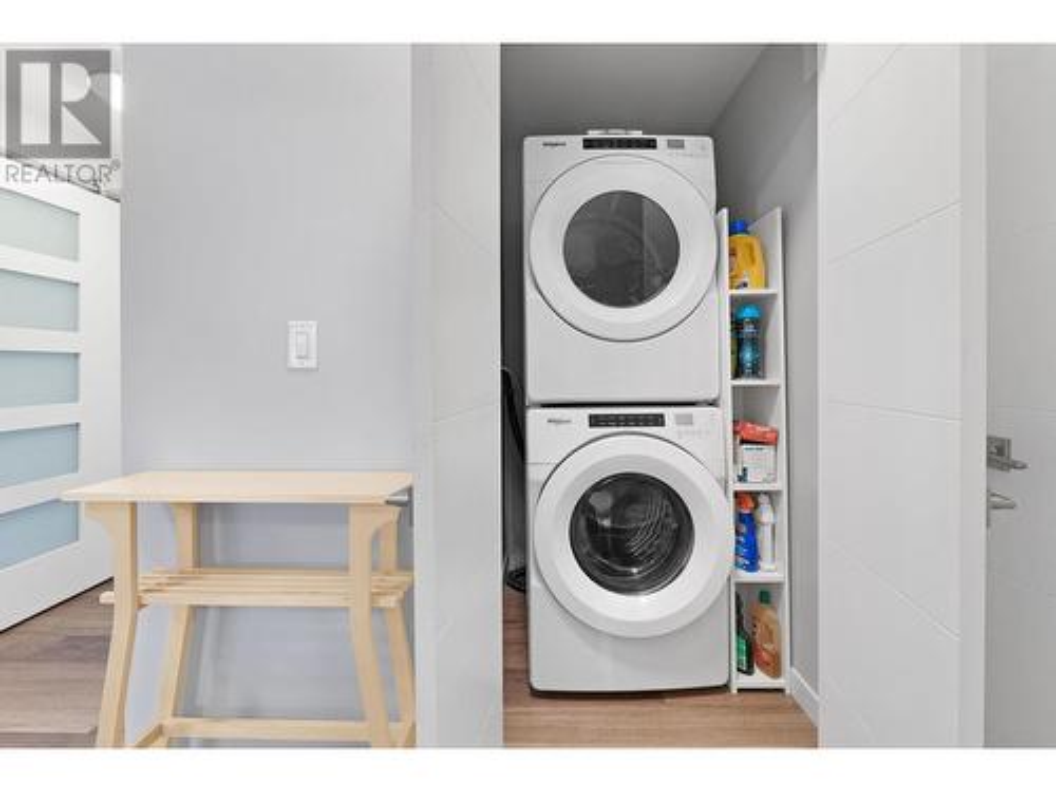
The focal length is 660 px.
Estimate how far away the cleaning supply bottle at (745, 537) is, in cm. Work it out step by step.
Edge pixels: (747, 492), (747, 572)
Actual span ≈ 23.7 cm
Span in the image = 572 - 492 = 80 px
Distance from the camera = focal length · actual span / span in the image = 660 · 23.7 / 80 = 195.5 cm
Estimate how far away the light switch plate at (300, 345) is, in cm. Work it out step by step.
Edge pixels: (302, 320), (301, 370)
Actual span ≈ 10.7 cm
Span in the image = √((302 - 301)² + (370 - 320)²) = 50 px
Distance from the camera = focal length · actual span / span in the image = 660 · 10.7 / 50 = 141.2 cm
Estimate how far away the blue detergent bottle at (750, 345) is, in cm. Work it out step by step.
Edge pixels: (747, 302), (749, 379)
Actual span ≈ 23.2 cm
Span in the image = √((749 - 747)² + (379 - 302)²) = 77 px
Distance from the camera = focal length · actual span / span in the image = 660 · 23.2 / 77 = 198.9 cm
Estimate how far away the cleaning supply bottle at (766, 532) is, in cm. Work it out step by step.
Edge pixels: (765, 492), (768, 571)
Actual span ≈ 23.5 cm
Span in the image = √((768 - 765)² + (571 - 492)²) = 79 px
Distance from the camera = focal length · actual span / span in the image = 660 · 23.5 / 79 = 196.3 cm
